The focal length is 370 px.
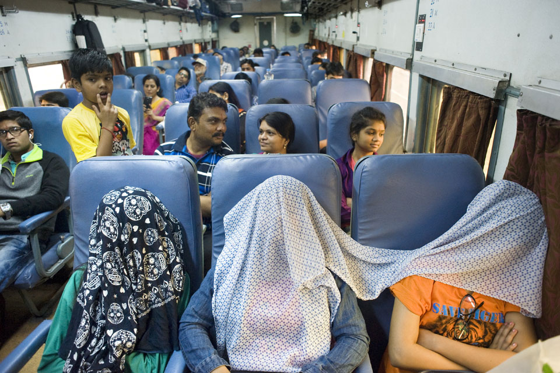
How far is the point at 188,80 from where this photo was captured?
5738 mm

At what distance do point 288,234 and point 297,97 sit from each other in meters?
3.18

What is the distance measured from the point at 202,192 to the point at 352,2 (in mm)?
6324

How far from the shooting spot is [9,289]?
8.73ft

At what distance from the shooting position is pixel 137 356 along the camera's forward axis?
1356mm

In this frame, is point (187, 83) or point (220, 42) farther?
point (220, 42)

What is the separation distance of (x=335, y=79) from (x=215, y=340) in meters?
3.28

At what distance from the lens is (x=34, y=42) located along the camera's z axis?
4684 mm

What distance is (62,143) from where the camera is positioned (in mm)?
2543

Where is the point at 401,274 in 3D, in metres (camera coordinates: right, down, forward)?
(0.46, 0.33, 1.42)

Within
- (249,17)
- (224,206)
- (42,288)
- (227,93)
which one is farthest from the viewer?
(249,17)

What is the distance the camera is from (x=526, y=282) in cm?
131

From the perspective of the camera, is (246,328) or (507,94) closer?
(246,328)

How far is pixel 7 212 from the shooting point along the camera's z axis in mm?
2029

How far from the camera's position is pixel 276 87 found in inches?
168

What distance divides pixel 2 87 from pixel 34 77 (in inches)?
34.3

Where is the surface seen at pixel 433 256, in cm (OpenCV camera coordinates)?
(58, 26, 141)

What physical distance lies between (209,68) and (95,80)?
260 inches

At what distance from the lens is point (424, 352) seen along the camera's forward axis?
1.30 meters

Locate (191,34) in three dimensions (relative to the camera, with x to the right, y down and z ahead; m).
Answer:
(-3.21, -5.49, 13.49)

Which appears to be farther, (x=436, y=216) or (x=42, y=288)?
(x=42, y=288)

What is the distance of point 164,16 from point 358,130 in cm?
964

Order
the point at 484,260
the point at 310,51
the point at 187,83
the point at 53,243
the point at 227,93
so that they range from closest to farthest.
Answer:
the point at 484,260 → the point at 53,243 → the point at 227,93 → the point at 187,83 → the point at 310,51
